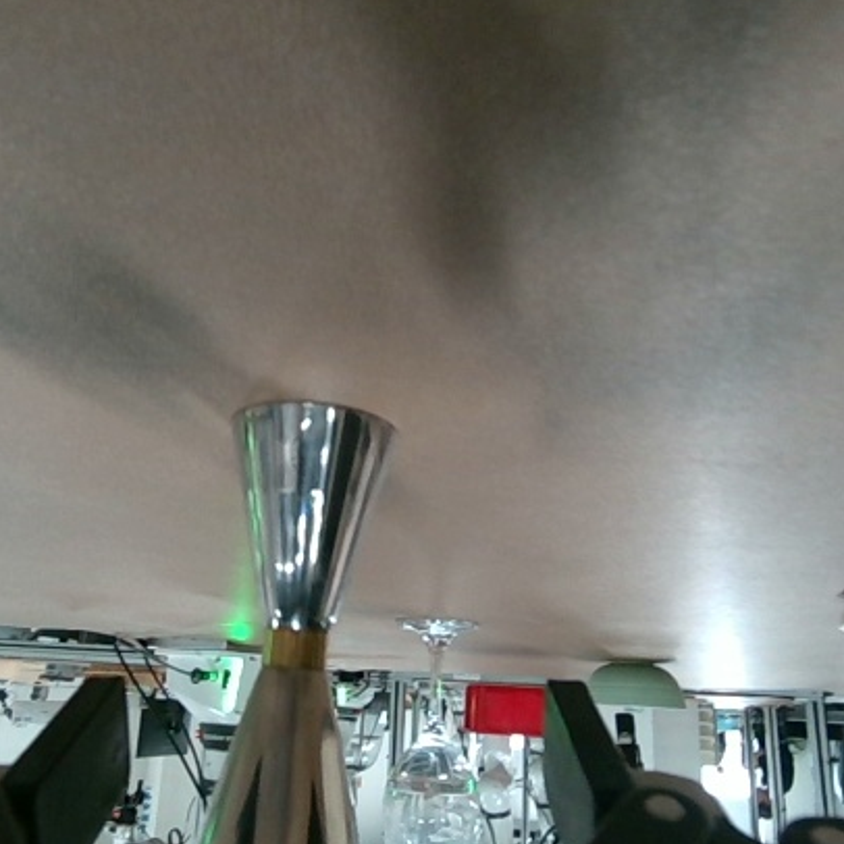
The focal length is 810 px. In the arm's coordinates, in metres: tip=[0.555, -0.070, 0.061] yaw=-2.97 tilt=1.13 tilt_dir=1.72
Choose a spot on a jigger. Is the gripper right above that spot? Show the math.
Jigger: at (304, 549)
Where the gripper would land: (334, 735)
Gap right in the image ≈ -0.009 m
Gap up in the image ≈ -0.007 m, after correcting for the viewing angle (in raw pixels, the point is above the landing spot)
Image right, in the arm's axes = (cos(yaw), sin(yaw)) = (cos(-2.97), sin(-2.97)) = (-0.985, -0.171)
Image up, in the arm's axes = (-sin(yaw), cos(yaw)) = (0.171, -0.985)
Move = gap right · image right + gap up · image up = -0.009 · (-0.985, -0.171) + (-0.007) · (0.171, -0.985) = (0.008, 0.008) m
New position = tip + move = (0.555, -0.070) + (0.008, 0.008) = (0.563, -0.062) m
Length of the move = √(0.008² + 0.008²) = 0.011 m
Lined up (within 0.02 m)? 0.011 < 0.02, so yes
